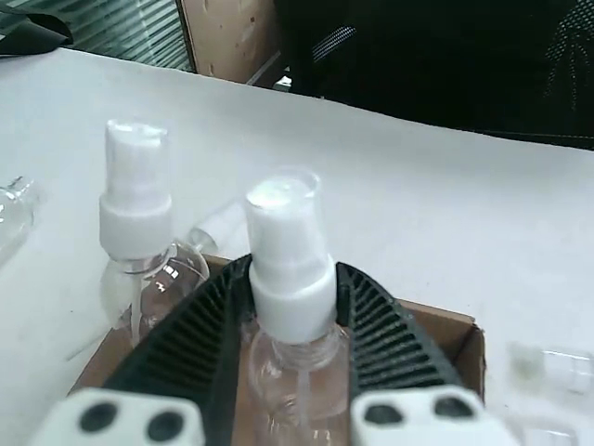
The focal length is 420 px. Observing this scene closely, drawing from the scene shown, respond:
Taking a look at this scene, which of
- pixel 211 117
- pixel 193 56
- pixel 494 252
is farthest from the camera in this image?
pixel 193 56

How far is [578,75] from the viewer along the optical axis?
1.365 ft

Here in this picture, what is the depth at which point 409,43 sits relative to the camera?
43.8cm

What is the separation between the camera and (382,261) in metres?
0.279

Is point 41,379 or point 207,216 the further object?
point 207,216

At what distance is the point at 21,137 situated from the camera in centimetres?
37.5

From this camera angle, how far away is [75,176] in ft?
1.110

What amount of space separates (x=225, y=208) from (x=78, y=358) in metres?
0.136

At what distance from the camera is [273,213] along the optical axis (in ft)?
0.368

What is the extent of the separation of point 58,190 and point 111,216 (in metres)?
0.238

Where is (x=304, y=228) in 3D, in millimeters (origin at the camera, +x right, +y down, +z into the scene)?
(0, 1, 115)

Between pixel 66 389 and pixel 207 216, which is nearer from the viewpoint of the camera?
pixel 66 389

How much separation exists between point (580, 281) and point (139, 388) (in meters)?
0.280

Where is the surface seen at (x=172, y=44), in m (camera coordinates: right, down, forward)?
(-0.342, -0.465, 1.091)

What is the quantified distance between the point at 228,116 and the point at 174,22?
32.67 inches

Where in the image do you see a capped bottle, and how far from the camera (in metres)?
(289,232), 0.114 metres

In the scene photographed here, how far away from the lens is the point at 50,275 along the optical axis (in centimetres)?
26.8

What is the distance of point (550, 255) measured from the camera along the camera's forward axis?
28.4 centimetres
